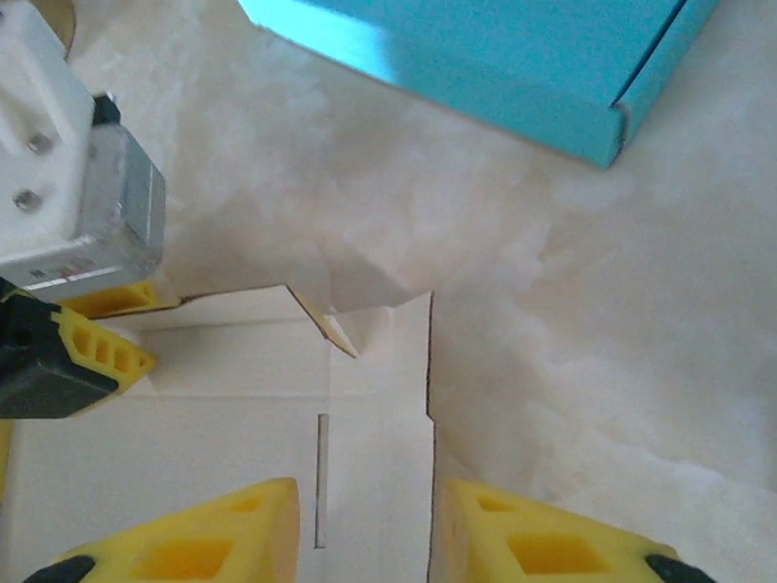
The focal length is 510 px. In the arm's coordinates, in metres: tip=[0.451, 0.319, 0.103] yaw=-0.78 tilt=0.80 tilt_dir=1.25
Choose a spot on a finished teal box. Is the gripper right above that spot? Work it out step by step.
Finished teal box: at (569, 73)
Where the gripper would land: (478, 473)
Gap right in the image ≈ 0.042 m
Gap up in the image ≈ 0.124 m
Image right, in the arm's axes = (cos(yaw), sin(yaw)) = (cos(-0.78), sin(-0.78)) = (0.711, -0.703)
Image up, in the arm's axes = (-sin(yaw), cos(yaw)) = (0.703, 0.711)
Move = gap right × image right + gap up × image up = 0.042 × (0.711, -0.703) + 0.124 × (0.703, 0.711) = (0.117, 0.059) m
New position = tip + move = (0.451, 0.319) + (0.117, 0.059) = (0.568, 0.378) m
Distance to move = √(0.117² + 0.059²) = 0.131 m
Lined up (within 0.02 m)? 0.131 ≥ 0.02, so no
